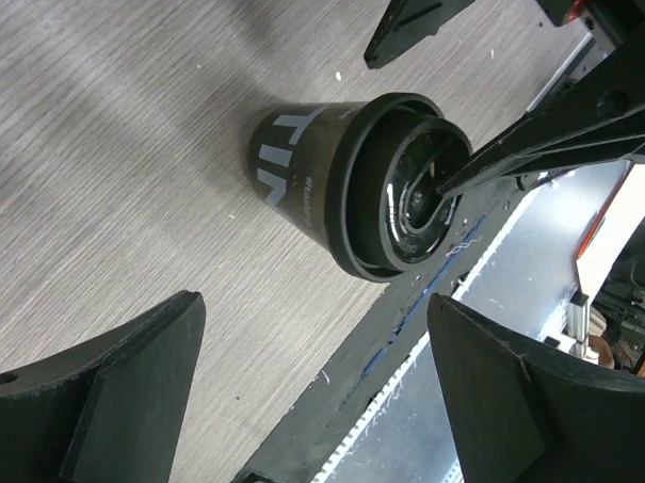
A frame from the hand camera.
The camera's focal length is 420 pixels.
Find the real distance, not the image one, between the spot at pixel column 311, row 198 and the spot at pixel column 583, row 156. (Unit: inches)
About 4.7 in, straight-line.
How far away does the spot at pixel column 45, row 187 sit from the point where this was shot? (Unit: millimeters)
Approximately 188 mm.
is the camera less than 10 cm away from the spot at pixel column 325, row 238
No
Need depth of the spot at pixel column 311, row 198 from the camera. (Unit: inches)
It's about 7.2 in away.
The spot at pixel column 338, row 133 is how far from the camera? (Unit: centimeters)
Looks like 17.7 cm.
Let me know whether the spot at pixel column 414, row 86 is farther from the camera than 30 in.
No
